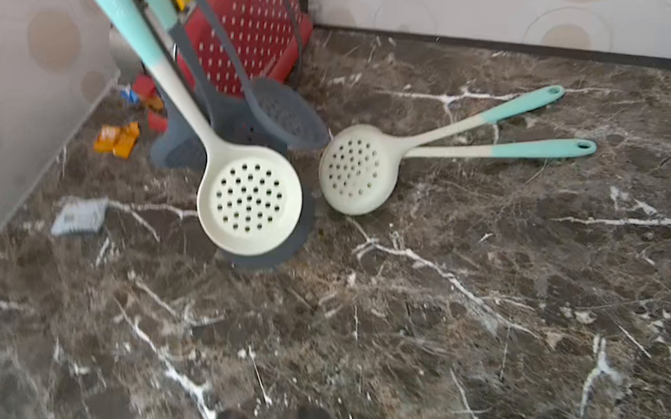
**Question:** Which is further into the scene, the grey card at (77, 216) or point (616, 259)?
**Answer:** grey card at (77, 216)

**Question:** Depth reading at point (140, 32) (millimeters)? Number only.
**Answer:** 282

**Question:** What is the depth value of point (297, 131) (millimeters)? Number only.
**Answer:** 438

